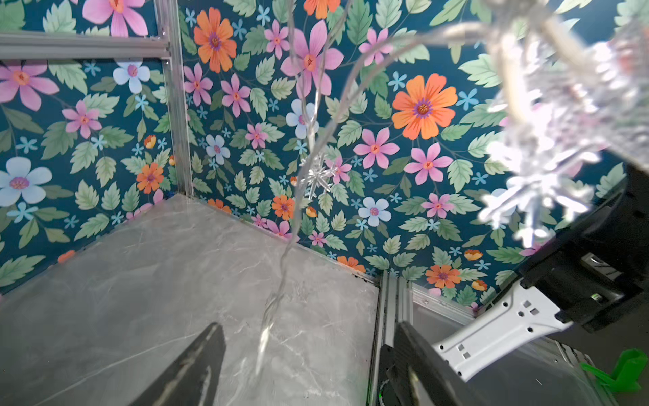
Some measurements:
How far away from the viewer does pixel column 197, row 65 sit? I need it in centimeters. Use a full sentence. In this image, the depth of pixel column 197, row 65 is roughly 57.7 cm.
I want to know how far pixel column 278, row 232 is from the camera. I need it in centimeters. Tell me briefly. The camera depth at pixel column 278, row 232 is 78.9 cm.
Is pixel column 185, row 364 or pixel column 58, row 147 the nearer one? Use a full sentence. Between pixel column 185, row 364 and pixel column 58, row 147, the one closer to the camera is pixel column 185, row 364.
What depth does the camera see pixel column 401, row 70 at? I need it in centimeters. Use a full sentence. The distance between the lens and pixel column 401, row 70 is 45.0 cm.
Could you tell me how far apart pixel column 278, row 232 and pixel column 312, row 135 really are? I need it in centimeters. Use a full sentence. The vector from pixel column 278, row 232 to pixel column 312, row 135 has a length of 35.4 cm.
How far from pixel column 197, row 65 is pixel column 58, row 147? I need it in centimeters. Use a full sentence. A straight line from pixel column 58, row 147 to pixel column 197, row 65 would be 33.2 cm long.
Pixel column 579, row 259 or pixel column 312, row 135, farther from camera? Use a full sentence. In terms of distance to the camera, between pixel column 579, row 259 and pixel column 312, row 135 the larger belongs to pixel column 312, row 135.
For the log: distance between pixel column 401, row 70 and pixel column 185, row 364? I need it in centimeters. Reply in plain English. Straight-line distance, pixel column 401, row 70 to pixel column 185, row 364: 52.8 cm.
